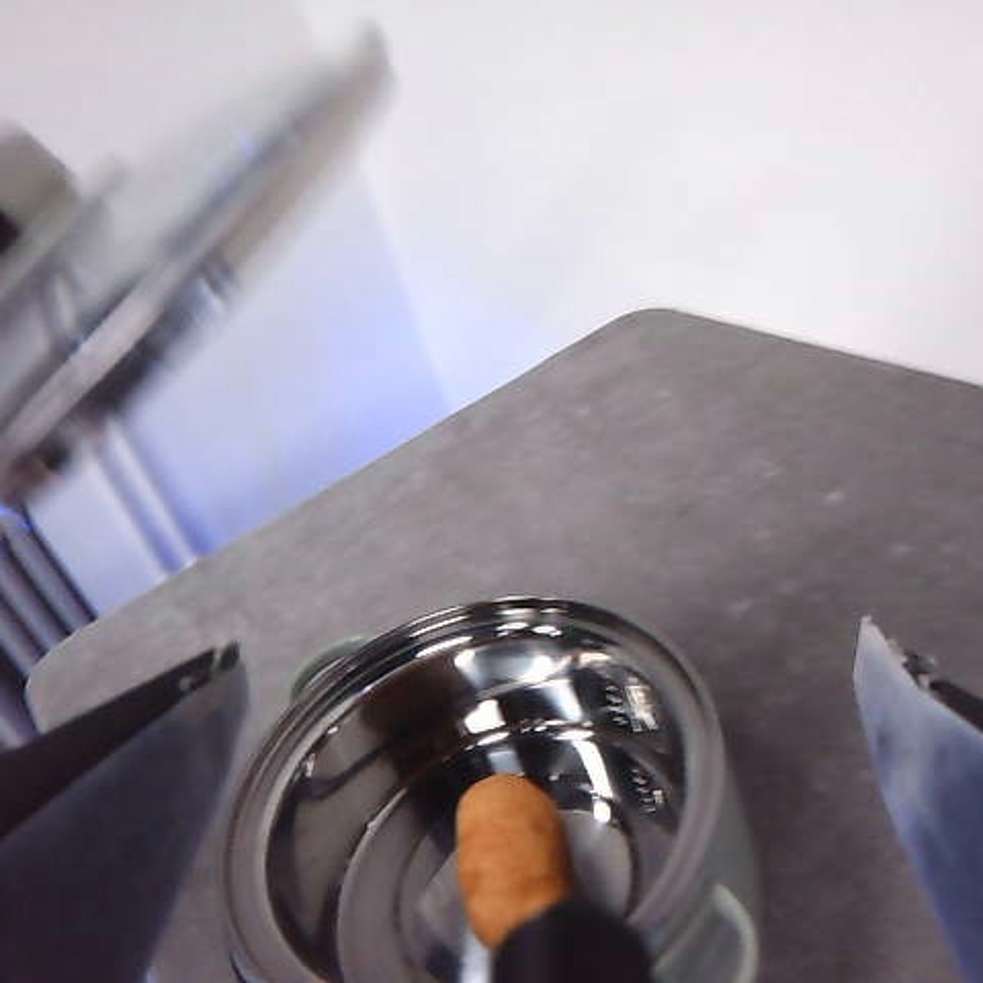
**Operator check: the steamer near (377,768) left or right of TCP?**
That's left.

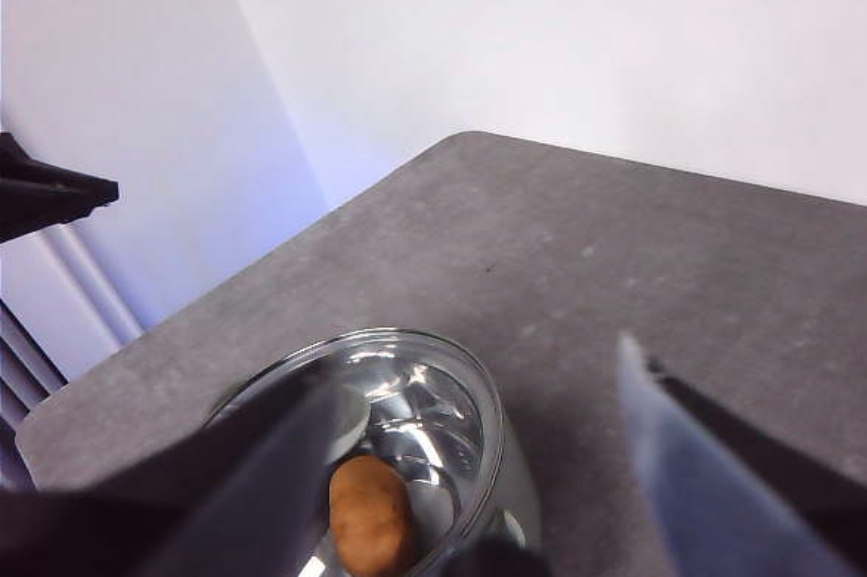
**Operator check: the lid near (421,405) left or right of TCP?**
That's left.

